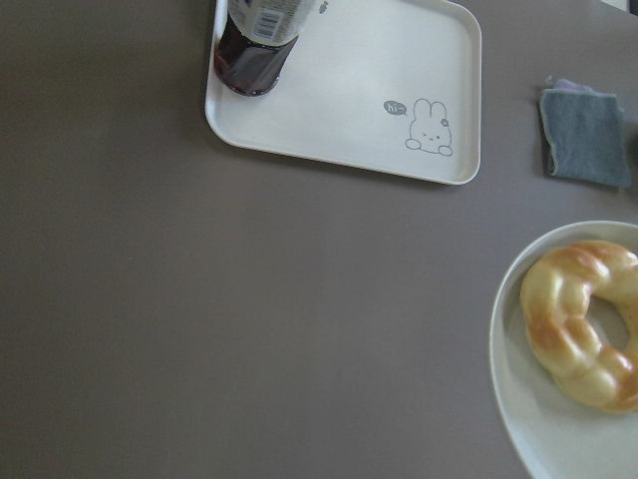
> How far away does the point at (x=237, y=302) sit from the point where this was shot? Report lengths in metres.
0.437 metres.
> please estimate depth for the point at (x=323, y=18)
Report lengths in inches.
19.7 inches.
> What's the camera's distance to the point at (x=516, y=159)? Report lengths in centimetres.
56.2 centimetres.
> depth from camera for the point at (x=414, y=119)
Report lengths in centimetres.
52.1 centimetres.
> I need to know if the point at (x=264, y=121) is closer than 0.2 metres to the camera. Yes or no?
No.
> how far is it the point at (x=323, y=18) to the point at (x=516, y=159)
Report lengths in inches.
11.1 inches.
